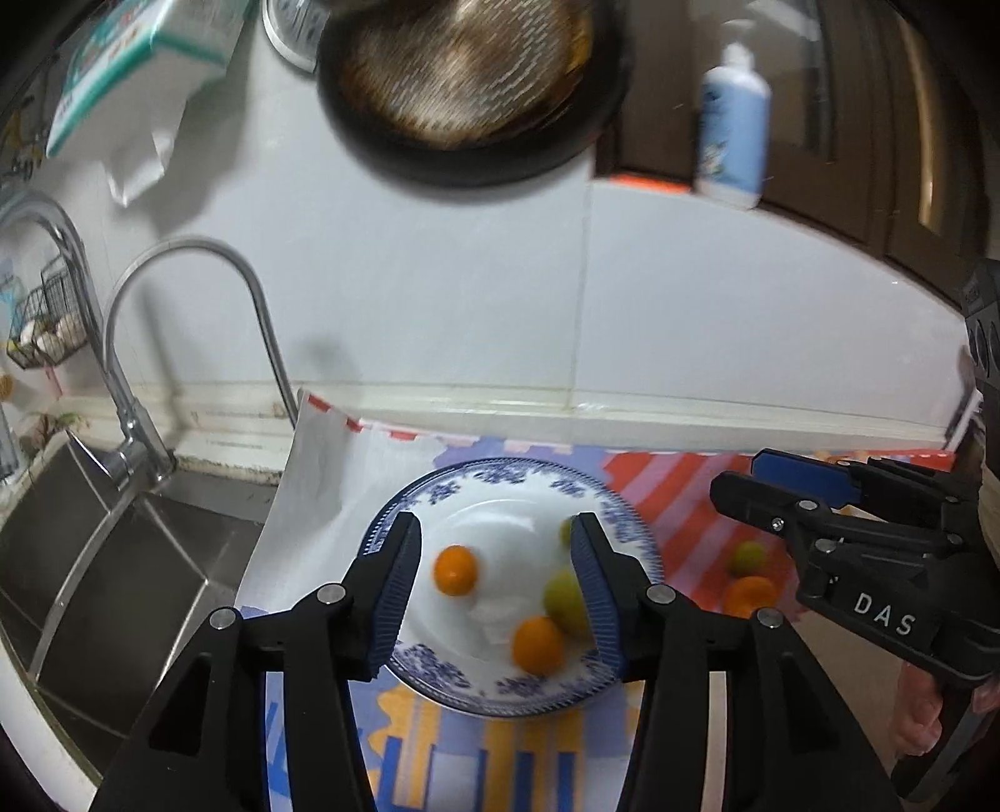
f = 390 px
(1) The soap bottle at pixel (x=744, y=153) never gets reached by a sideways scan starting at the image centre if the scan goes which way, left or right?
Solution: left
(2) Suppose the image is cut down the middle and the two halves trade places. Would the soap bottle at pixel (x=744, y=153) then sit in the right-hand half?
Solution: no
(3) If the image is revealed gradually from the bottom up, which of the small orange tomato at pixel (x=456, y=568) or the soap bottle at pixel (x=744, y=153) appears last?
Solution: the soap bottle
